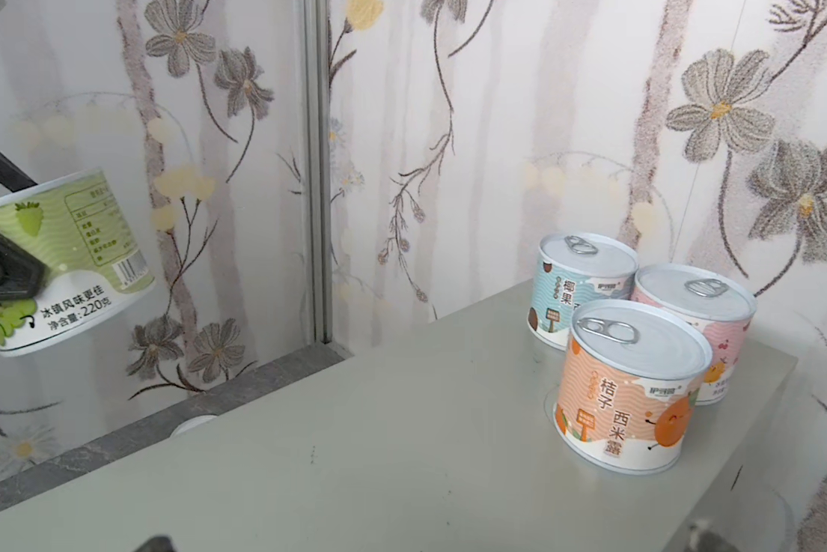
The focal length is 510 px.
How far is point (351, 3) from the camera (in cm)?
76.8
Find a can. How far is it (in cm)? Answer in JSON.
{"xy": [638, 358], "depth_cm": 26.9}
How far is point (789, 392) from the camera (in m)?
0.505
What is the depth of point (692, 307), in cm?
32.3
